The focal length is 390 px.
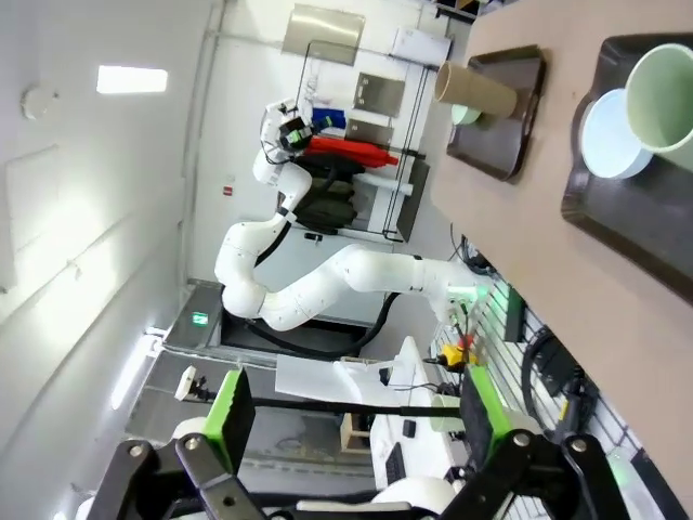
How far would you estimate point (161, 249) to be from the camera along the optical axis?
138.50 inches

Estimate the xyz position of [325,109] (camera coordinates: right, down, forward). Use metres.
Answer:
(-0.239, -1.670, 3.797)

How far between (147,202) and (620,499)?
139.40 inches

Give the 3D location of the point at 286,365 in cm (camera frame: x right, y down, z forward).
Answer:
(-22.2, 33.0, 136.6)

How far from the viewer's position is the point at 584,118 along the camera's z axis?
1.526 ft

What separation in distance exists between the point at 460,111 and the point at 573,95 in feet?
1.217

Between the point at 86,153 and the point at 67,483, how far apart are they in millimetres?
2292

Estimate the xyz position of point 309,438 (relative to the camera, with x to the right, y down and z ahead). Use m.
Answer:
(-0.330, 1.378, 3.081)

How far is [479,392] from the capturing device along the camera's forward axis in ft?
0.390

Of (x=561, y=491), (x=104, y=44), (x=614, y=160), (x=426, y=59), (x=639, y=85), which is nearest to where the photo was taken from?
(x=561, y=491)

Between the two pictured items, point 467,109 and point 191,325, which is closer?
point 467,109

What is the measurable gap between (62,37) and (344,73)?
9.506 feet

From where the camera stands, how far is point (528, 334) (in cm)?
81.0

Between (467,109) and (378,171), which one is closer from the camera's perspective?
(467,109)

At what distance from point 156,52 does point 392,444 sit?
3152mm

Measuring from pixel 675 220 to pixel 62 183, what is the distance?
260.7 cm

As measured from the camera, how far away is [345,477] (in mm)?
2827

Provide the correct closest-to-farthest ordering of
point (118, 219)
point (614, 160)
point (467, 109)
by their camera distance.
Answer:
1. point (614, 160)
2. point (467, 109)
3. point (118, 219)

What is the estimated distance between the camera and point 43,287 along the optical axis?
181.5 centimetres

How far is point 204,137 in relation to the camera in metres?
3.939

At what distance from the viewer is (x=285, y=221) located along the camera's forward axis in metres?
1.204

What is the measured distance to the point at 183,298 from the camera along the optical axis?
13.649 ft

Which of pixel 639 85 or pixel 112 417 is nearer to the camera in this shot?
pixel 639 85
